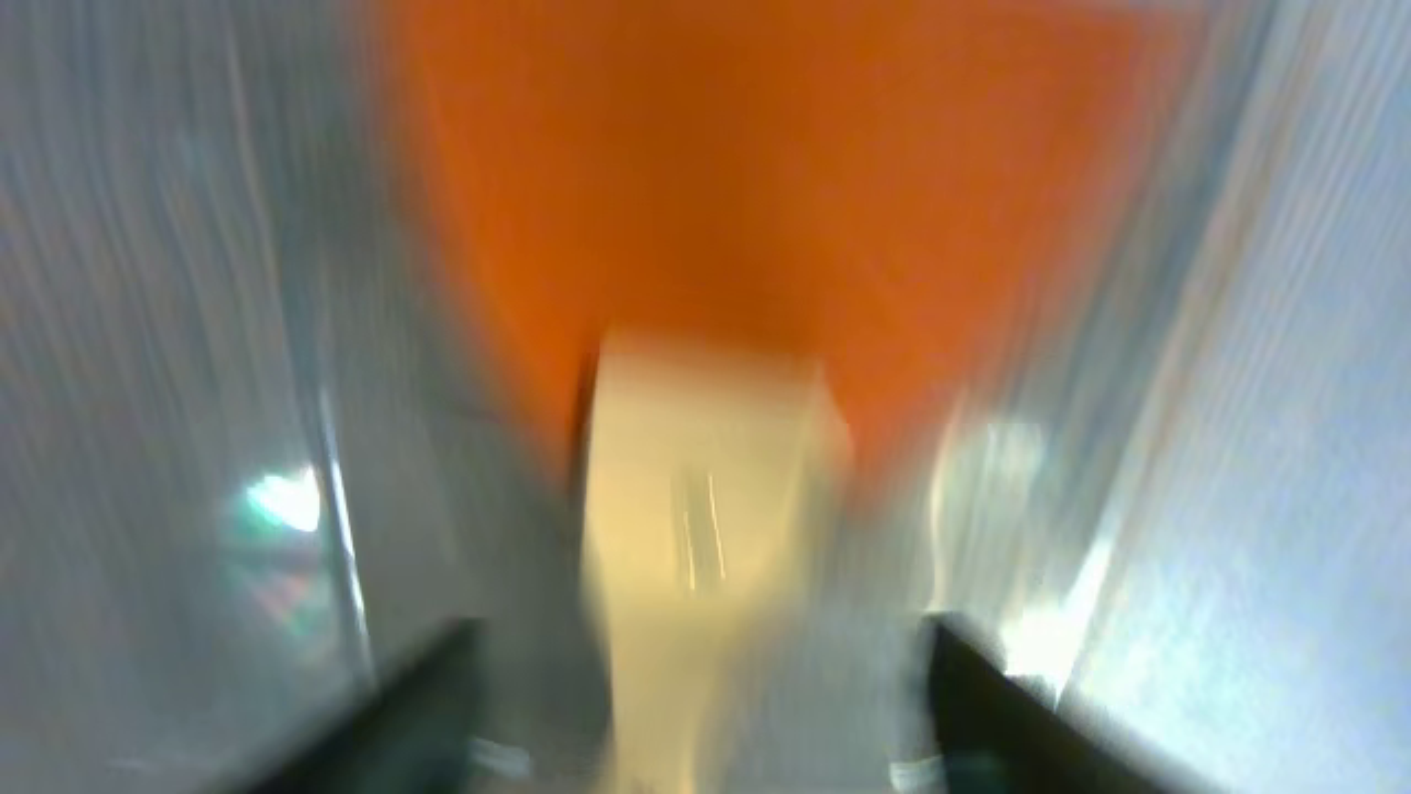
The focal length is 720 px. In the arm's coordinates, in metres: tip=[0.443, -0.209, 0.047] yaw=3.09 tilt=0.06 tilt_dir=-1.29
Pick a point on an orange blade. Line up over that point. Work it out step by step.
Orange blade: at (770, 199)
Going straight down, the gripper lands at: (708, 477)
Error right in the image: about 0.010 m
Error up in the image: about 0.053 m
Image right, in the arm's axes = (cos(yaw), sin(yaw)) = (cos(3.09), sin(3.09)) = (-0.999, 0.052)
Image up, in the arm's axes = (-sin(yaw), cos(yaw)) = (-0.052, -0.999)
Move = error right * image right + error up * image up = 0.010 * (-0.999, 0.052) + 0.053 * (-0.052, -0.999) = (-0.013, -0.052) m
Target = tip + move = (0.443, -0.209) + (-0.013, -0.052) = (0.430, -0.261) m
Length of the move = sqrt((-0.013)^2 + (-0.052)^2) = 0.054 m
Lined up already (within 0.02 m)? 0.054 >= 0.02, so no
